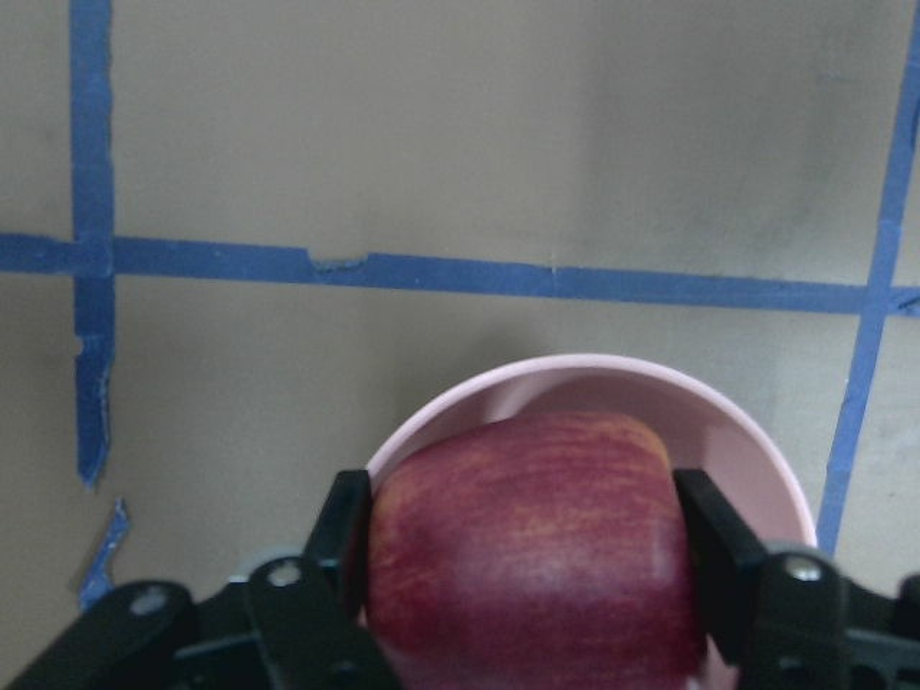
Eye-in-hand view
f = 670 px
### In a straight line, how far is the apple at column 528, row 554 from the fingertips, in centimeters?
Around 4 centimetres, I'd say.

